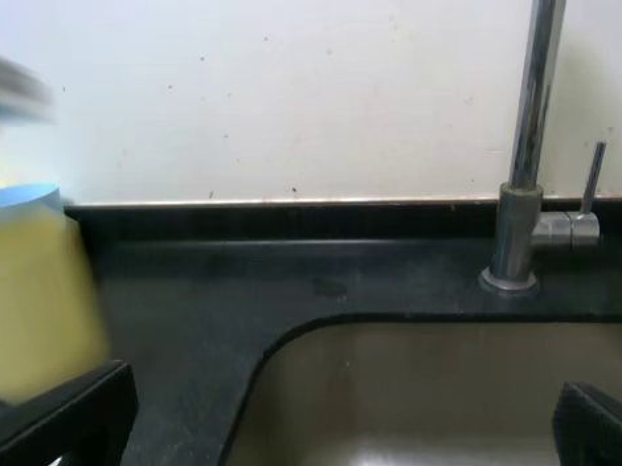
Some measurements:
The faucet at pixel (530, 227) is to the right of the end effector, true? yes
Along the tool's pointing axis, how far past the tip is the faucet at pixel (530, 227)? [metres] 0.287
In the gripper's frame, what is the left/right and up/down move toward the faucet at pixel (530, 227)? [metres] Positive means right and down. [0.163, 0.098]
